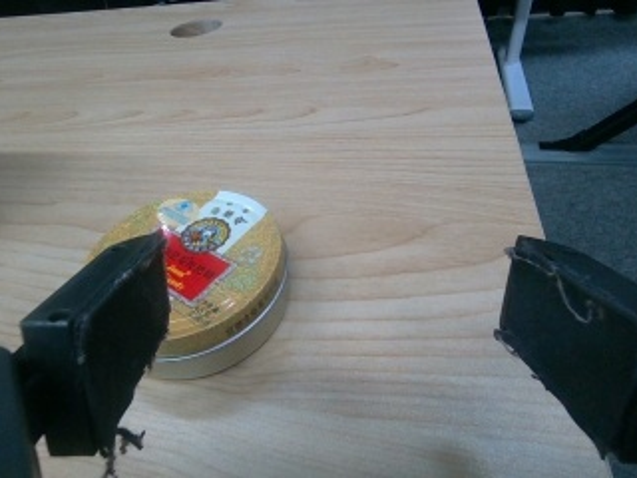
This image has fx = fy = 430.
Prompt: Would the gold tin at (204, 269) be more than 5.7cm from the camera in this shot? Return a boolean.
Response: true

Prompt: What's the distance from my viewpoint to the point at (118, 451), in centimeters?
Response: about 12.2cm

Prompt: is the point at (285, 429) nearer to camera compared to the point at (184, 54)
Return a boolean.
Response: true

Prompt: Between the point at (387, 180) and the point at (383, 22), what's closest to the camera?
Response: the point at (387, 180)

